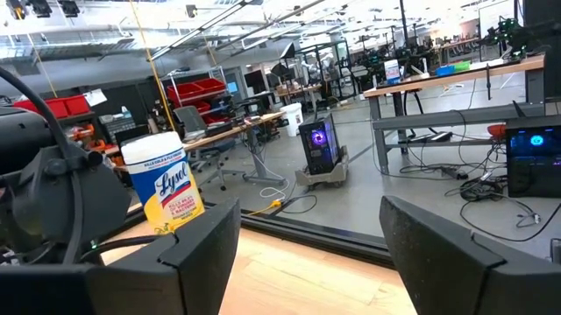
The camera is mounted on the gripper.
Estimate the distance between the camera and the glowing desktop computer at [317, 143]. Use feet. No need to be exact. About 8 ft.
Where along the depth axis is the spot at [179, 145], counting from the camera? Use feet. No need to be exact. About 2 ft.
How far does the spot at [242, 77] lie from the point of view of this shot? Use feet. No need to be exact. About 16 ft.
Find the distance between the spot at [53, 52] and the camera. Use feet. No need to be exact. About 13 ft.
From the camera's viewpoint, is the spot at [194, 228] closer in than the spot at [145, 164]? Yes.
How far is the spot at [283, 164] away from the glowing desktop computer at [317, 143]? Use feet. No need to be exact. About 4 ft.
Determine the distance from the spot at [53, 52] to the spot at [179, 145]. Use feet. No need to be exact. About 16 ft.
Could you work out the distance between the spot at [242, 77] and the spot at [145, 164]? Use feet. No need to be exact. About 15 ft.
